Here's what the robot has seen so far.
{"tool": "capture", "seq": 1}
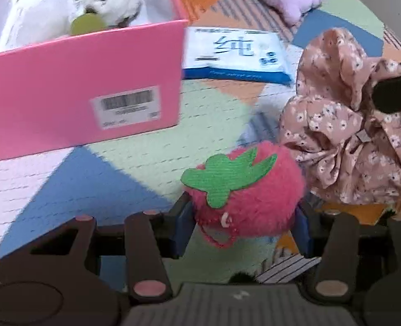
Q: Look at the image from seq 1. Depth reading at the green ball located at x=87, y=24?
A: 288 mm
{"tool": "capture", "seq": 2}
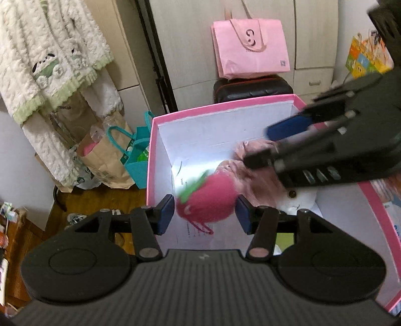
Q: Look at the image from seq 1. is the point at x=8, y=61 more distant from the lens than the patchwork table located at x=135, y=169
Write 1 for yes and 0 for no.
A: 0
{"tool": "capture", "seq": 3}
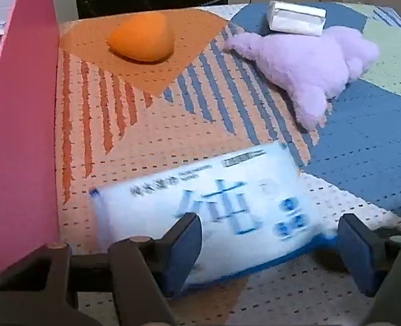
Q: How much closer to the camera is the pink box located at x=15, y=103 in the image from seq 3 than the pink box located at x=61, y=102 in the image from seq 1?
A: 46 mm
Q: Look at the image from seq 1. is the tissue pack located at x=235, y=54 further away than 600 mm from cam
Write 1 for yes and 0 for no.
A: 0
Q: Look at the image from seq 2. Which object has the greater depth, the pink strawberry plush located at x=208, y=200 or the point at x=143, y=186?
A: the point at x=143, y=186
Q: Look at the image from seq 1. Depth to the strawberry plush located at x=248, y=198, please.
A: 136 mm
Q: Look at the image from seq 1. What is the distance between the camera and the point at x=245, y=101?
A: 295 mm
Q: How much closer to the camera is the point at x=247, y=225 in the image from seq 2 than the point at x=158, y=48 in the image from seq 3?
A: 184 mm
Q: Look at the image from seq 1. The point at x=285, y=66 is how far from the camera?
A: 298 mm
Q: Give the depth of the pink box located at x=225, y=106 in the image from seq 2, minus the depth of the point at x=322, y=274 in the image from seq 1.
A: 174 mm
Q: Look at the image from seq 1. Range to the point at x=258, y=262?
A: 214 mm
